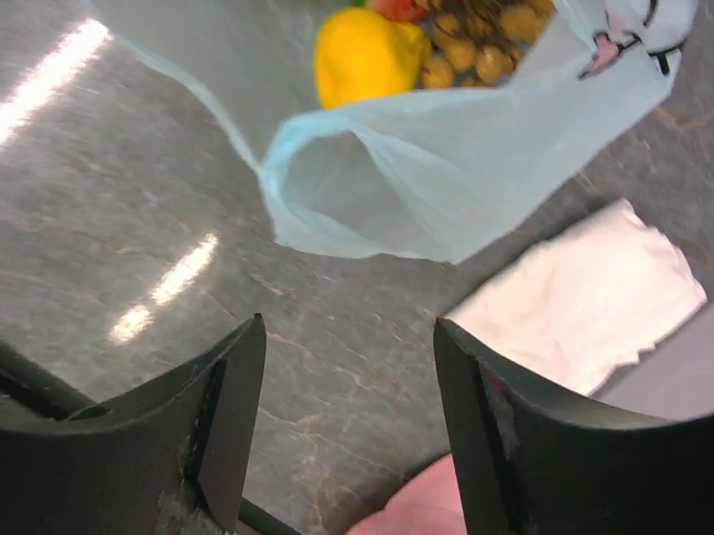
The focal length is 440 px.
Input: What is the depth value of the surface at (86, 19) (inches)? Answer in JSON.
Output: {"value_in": 11.1}
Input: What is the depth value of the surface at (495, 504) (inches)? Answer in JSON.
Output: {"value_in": 3.4}
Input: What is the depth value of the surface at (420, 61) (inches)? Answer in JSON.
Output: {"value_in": 11.4}
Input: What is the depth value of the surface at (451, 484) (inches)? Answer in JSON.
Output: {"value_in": 18.7}
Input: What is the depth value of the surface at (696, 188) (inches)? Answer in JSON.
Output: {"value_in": 17.2}
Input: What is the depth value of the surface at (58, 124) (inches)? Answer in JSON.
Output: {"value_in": 11.8}
